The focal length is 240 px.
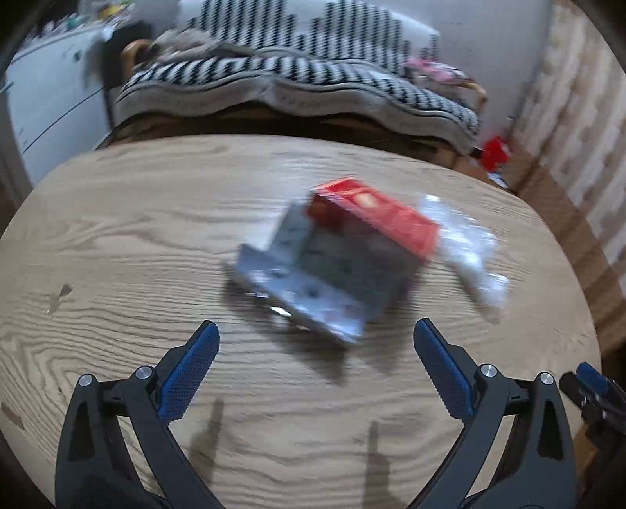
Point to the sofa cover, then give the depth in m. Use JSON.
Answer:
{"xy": [297, 74], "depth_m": 0.682}

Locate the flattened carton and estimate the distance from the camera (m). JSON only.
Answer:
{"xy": [313, 289], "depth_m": 0.165}

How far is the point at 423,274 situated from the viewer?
22.1 centimetres

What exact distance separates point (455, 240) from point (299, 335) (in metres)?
0.218

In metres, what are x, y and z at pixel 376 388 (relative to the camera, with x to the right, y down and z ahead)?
(0.045, 0.096, 0.148)

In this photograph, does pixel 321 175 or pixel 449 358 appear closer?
pixel 449 358

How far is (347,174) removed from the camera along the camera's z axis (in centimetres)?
30.4

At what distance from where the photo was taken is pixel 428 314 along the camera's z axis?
19.3 cm

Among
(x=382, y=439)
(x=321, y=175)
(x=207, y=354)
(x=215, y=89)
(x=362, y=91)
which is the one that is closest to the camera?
(x=207, y=354)

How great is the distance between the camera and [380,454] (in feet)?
0.384

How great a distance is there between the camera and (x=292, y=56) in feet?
2.997

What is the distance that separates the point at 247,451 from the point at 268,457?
0.045 ft

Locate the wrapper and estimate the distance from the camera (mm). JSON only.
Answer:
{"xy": [469, 250], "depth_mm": 229}

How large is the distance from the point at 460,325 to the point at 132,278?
0.989ft

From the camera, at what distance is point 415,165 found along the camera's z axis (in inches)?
14.41

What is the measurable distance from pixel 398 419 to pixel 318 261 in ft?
0.435

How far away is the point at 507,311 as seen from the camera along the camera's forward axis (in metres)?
0.209

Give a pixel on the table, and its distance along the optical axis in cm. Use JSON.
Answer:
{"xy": [117, 242], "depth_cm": 18.1}

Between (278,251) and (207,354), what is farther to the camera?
(278,251)

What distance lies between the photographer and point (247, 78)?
2.130 feet

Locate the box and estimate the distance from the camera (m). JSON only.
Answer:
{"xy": [375, 219], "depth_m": 0.145}

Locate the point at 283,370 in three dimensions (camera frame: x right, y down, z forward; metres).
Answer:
(-0.021, 0.078, 0.148)
